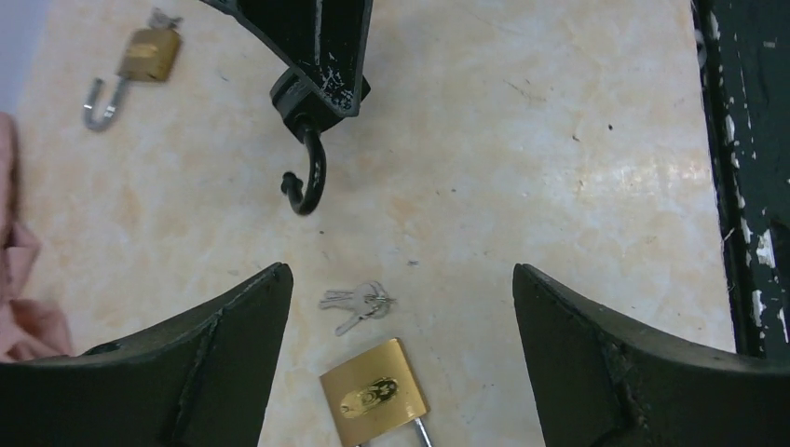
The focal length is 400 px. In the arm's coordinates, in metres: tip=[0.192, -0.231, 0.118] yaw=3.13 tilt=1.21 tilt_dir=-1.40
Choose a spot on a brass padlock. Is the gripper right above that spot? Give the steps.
Brass padlock: pixel (371, 386)
Going straight down, the gripper lands at: (475, 302)
Gap right in the image ~ -0.058 m
Gap up in the image ~ -0.048 m
Image right, in the arm's axes = (cos(yaw), sin(yaw)) = (cos(3.13), sin(3.13)) = (-1.000, 0.012)
Image up, in the arm's axes = (-sin(yaw), cos(yaw)) = (-0.012, -1.000)
Move = gap right * image right + gap up * image up = -0.058 * (-1.000, 0.012) + (-0.048) * (-0.012, -1.000) = (0.059, 0.047) m
Target = tip + move = (0.192, -0.231) + (0.059, 0.047) = (0.251, -0.184) m
Distance to move = sqrt(0.059**2 + 0.047**2) = 0.075 m
Lined up (within 0.02 m)? 0.075 >= 0.02, so no
